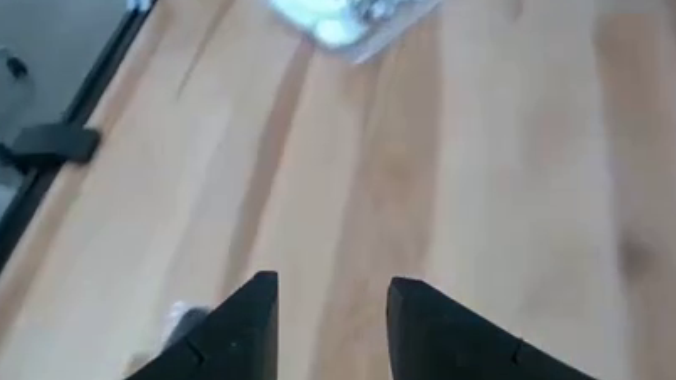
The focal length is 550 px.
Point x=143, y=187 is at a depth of 32.0 centimetres.
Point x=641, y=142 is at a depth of 31.5 centimetres.
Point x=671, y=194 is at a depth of 29.4 centimetres.
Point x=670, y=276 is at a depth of 26.7 centimetres.
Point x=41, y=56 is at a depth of 181.8 centimetres.
